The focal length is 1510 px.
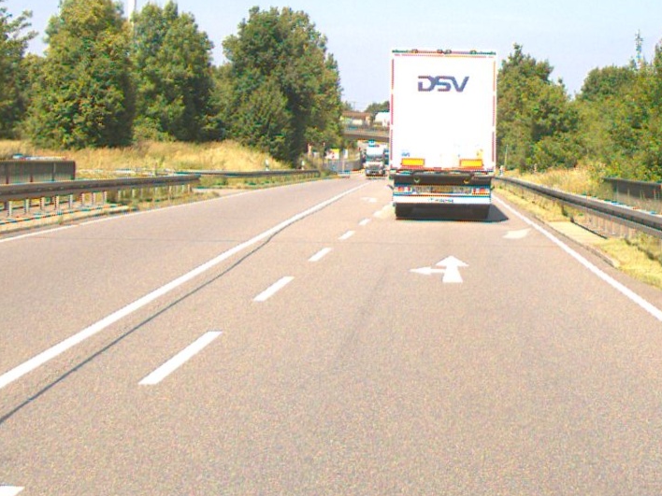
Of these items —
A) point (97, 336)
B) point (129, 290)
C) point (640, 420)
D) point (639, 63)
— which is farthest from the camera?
point (639, 63)

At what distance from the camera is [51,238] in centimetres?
2647

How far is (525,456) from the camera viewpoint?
7.73m

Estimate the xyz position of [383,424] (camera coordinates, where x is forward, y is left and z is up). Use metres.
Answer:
(8.79, -0.31, -0.97)

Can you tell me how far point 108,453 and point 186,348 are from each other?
13.3 feet

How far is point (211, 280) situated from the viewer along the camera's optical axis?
59.8ft

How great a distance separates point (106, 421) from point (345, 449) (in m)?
1.56

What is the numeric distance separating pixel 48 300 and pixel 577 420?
8359mm

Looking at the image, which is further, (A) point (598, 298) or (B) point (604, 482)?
(A) point (598, 298)

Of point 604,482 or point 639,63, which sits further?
point 639,63

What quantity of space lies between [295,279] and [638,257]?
6.25m

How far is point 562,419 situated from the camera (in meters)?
8.62

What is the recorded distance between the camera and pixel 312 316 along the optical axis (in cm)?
1441

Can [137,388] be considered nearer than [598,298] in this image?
Yes

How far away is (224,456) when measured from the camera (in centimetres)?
783

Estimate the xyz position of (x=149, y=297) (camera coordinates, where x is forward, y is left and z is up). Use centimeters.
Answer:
(1598, 186, -48)

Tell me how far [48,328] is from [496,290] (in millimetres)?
5799

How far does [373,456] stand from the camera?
7692mm

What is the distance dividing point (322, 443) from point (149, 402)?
1.72 meters

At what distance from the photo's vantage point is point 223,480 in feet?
23.6

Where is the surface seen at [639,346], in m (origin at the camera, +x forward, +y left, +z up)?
(12.09, -2.49, -0.76)

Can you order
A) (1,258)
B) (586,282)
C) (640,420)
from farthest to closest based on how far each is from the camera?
(1,258) > (586,282) > (640,420)

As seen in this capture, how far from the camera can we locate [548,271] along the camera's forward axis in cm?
2045
